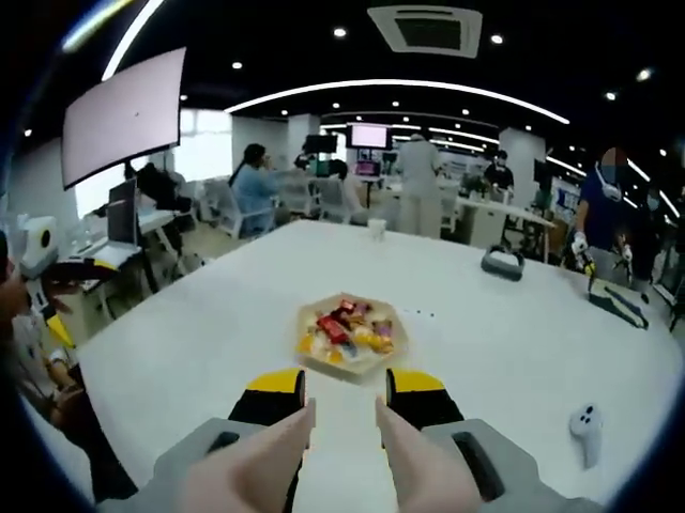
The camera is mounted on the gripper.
Is the tray located at (351, 333) less than 0.19 meters from the camera?
(A) No
(B) Yes
(A)

Is the black headset located at (501, 262) less than 0.26 meters from the camera?
(A) No
(B) Yes
(A)

Is the white table located at (514, 342) less than 0.2 meters from the camera?
(A) Yes
(B) No
(B)

Is the spot at (331, 393) less than 0.1 meters from the camera?
(A) No
(B) Yes
(A)

Is the spot at (468, 368) less than 0.17 meters from the camera?
(A) No
(B) Yes
(A)

Is the spot at (411, 188) less than 0.9 meters from the camera?
(A) Yes
(B) No
(B)

Is the paper cup located at (377, 227) more distant from the camera than 0.7 meters?
(A) Yes
(B) No
(A)

the depth at the spot at (439, 250)?
(A) 0.853 meters
(B) 0.415 meters
(A)

